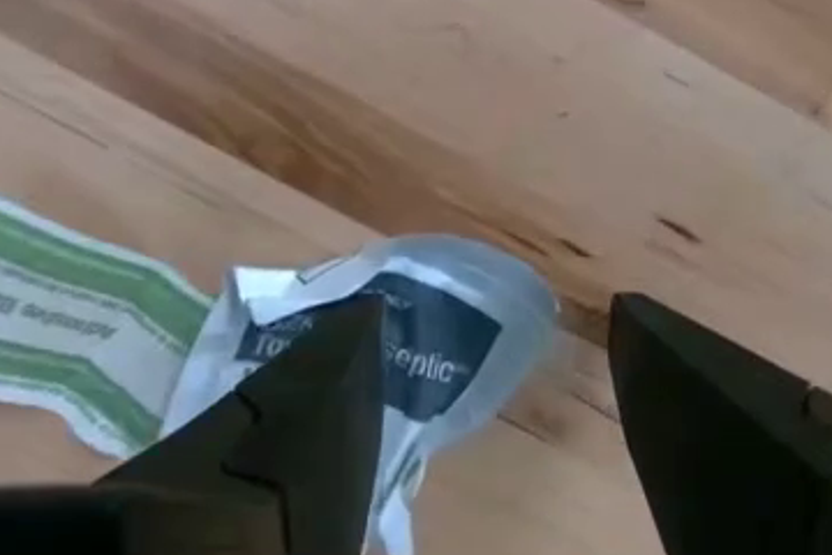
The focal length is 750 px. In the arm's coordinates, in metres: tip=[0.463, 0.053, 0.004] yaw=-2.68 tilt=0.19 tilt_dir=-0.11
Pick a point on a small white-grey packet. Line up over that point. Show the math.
Small white-grey packet: pixel (472, 306)
Going straight down, the gripper lands at: (510, 313)
Offset right in the image: about -0.005 m
Offset up in the image: about 0.001 m
Image right, in the arm's axes = (cos(yaw), sin(yaw)) = (cos(-2.68), sin(-2.68)) = (-0.895, -0.445)
Image up, in the arm's axes = (-sin(yaw), cos(yaw)) = (0.445, -0.895)
Move = offset right * image right + offset up * image up = -0.005 * (-0.895, -0.445) + 0.001 * (0.445, -0.895) = (0.005, 0.001) m
Target = tip + move = (0.463, 0.053) + (0.005, 0.001) = (0.468, 0.054) m
Distance to move = sqrt(0.005^2 + 0.001^2) = 0.005 m
Lined up before moving (within 0.02 m)? 0.005 < 0.02, so yes
